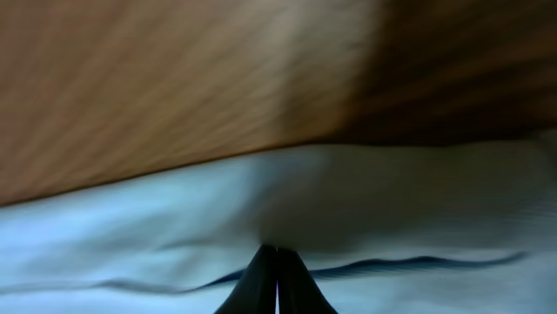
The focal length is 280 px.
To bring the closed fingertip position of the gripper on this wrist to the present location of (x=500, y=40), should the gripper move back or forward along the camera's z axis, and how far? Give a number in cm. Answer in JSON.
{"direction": "back", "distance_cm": 2.3}

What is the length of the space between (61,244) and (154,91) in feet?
0.47

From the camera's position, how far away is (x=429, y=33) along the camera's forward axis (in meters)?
0.07

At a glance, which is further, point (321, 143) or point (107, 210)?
point (107, 210)

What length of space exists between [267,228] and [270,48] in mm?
77

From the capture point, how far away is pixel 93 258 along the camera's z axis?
0.18 meters

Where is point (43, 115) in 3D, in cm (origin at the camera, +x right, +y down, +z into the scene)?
(-11.2, -1.9, 13.4)

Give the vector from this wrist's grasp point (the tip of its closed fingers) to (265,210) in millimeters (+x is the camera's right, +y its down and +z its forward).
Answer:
(-5, -11, 28)

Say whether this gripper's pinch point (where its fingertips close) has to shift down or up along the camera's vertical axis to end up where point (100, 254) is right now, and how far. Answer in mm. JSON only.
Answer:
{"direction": "down", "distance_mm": 26}

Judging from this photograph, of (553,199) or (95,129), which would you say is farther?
(95,129)

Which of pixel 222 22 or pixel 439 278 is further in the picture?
pixel 439 278

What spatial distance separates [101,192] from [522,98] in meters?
0.18

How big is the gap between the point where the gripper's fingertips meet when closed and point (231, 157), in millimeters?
44

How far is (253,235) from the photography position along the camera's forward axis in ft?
0.43

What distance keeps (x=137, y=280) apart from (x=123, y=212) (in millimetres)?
52

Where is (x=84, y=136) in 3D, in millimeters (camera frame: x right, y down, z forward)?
(-92, -9, 135)

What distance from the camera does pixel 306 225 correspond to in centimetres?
12.0

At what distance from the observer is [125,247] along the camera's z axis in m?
0.16

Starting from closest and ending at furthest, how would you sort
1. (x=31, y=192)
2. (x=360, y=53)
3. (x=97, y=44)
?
1. (x=360, y=53)
2. (x=97, y=44)
3. (x=31, y=192)

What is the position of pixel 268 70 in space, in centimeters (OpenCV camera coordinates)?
(-0.2, -2.8, 9.2)

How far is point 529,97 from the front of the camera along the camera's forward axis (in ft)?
0.25

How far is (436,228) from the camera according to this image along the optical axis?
0.10 meters

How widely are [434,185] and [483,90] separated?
3.4cm

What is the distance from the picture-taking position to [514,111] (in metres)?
0.08

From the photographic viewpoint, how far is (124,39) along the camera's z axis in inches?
3.95

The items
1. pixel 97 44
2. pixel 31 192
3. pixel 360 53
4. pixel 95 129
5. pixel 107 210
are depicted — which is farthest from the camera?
pixel 31 192

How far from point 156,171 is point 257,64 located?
7.6cm
